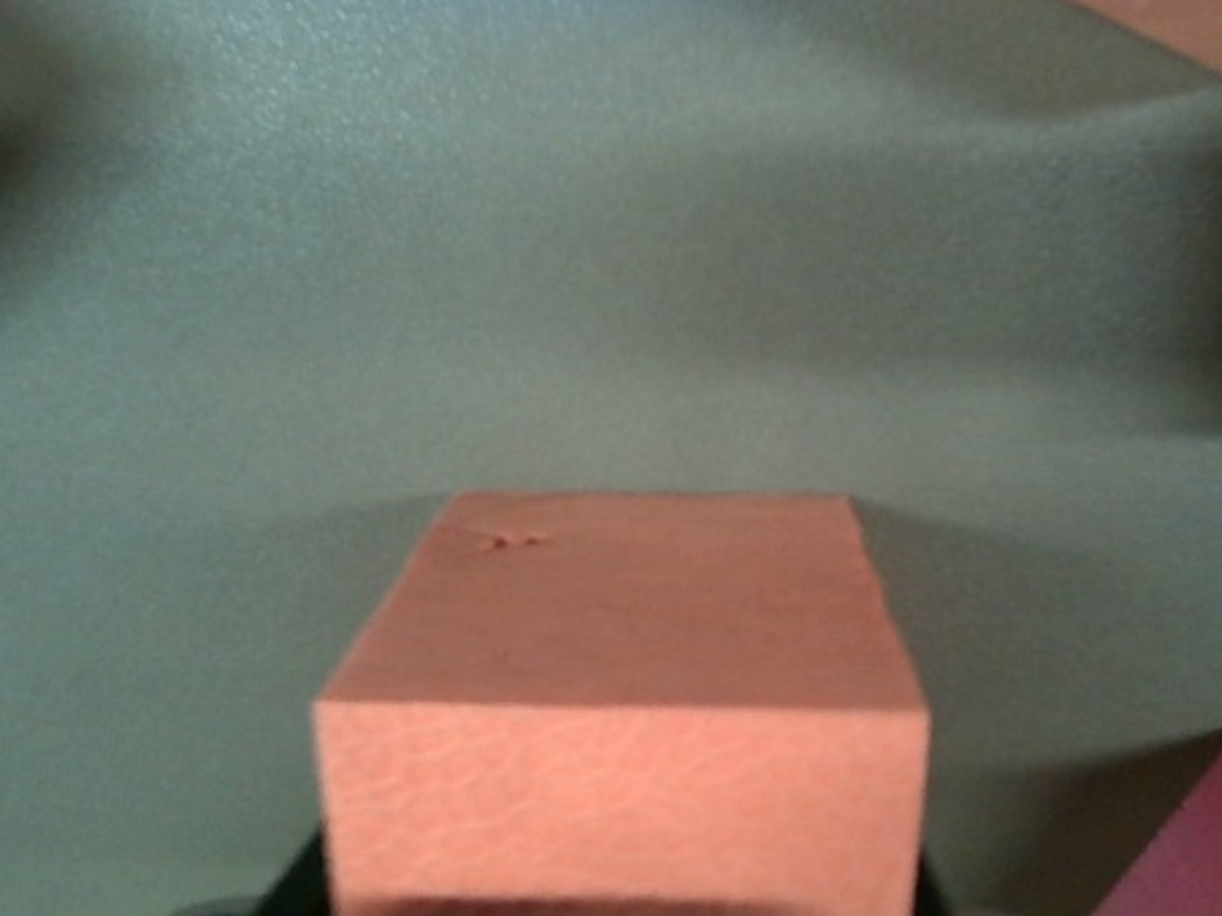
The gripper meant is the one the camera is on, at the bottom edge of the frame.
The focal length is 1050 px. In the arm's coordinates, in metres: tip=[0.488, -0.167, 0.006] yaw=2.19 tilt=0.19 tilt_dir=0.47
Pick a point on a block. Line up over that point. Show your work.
Block: at (619, 735)
Where the gripper would land: (629, 820)
Error right in the picture ≈ 0.007 m
Error up in the picture ≈ 0.054 m
Picture right, in the arm's axes = (cos(yaw), sin(yaw)) = (cos(2.19), sin(2.19)) = (-0.580, 0.814)
Picture up, in the arm's axes = (-sin(yaw), cos(yaw)) = (-0.814, -0.580)
Move = error right × picture right + error up × picture up = 0.007 × (-0.580, 0.814) + 0.054 × (-0.814, -0.580) = (-0.048, -0.026) m
Goal = tip + move = (0.488, -0.167) + (-0.048, -0.026) = (0.440, -0.193) m
Distance to move = √((-0.048)² + (-0.026)²) = 0.055 m
Already lined up (within 0.02 m)? 0.055 ≥ 0.02, so no
